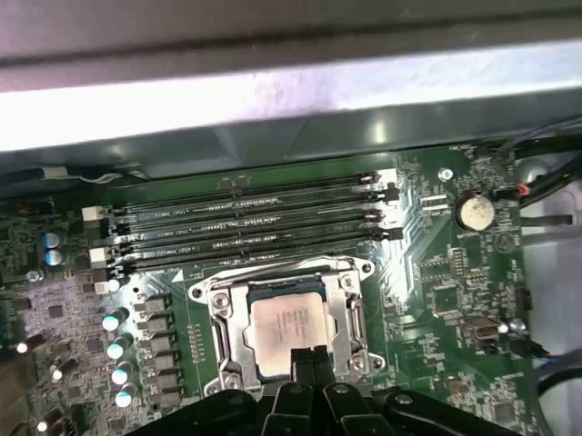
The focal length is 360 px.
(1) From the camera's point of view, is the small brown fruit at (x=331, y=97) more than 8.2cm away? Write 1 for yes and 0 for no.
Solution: can't see any small brown fruit
(2) The spot at pixel (x=453, y=391) and the socket at (x=223, y=341): distance?
Solution: approximately 13.8cm
(3) Is there a chip in view? Write 1 for yes and 0 for no.
Solution: 1
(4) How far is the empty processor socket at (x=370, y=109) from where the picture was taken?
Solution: not in view
(5) I'm wondering how far the spot at pixel (x=551, y=220) is from the spot at pixel (x=452, y=210).
Solution: approximately 7.8cm
